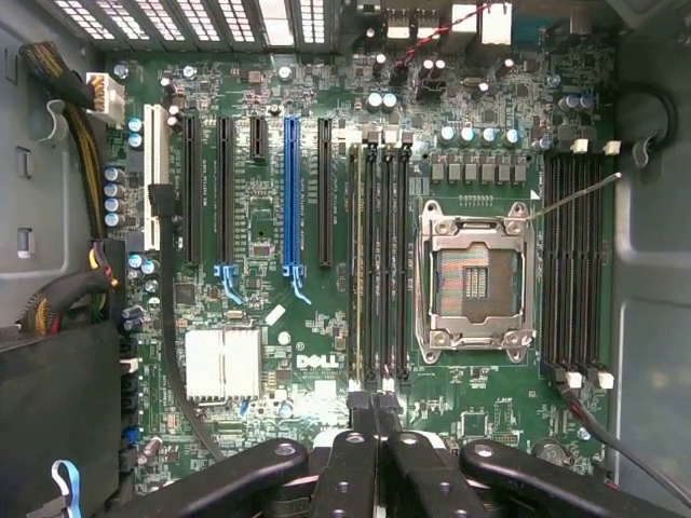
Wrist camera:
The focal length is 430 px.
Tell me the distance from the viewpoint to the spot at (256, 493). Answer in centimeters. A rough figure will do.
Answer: 9 centimetres
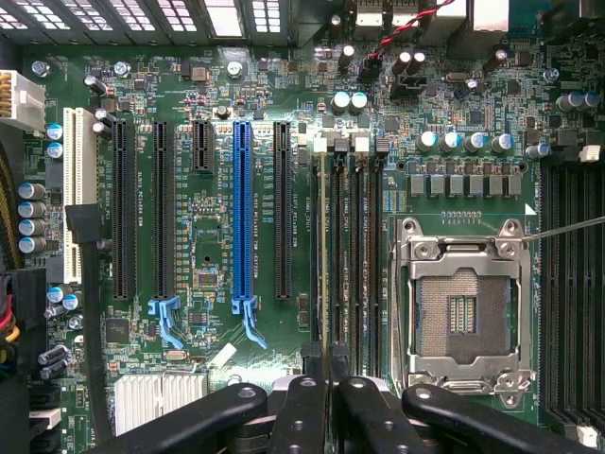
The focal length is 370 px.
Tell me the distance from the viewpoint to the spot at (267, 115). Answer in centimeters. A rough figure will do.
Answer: 20 centimetres
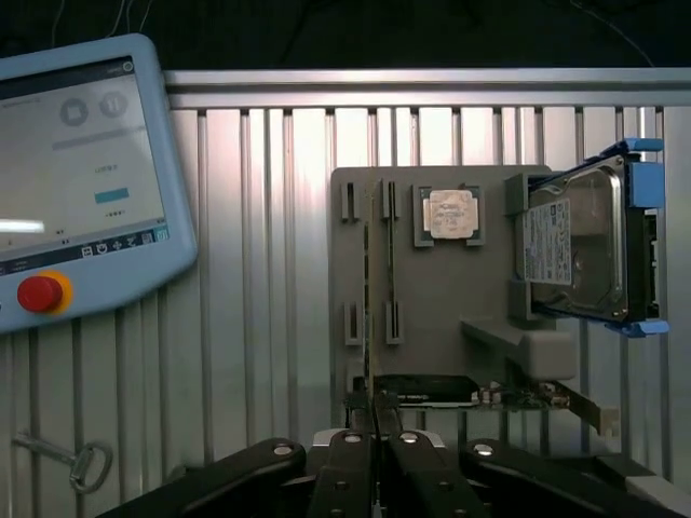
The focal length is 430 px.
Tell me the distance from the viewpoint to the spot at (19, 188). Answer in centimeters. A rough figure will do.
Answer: 36 centimetres
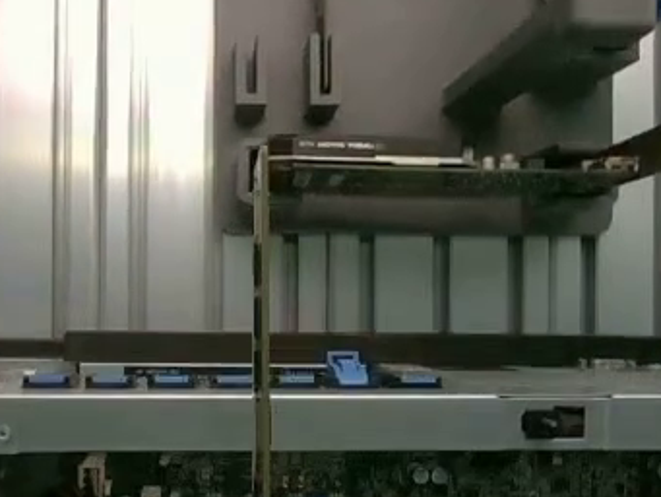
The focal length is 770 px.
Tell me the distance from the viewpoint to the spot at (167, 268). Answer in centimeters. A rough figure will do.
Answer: 39 centimetres
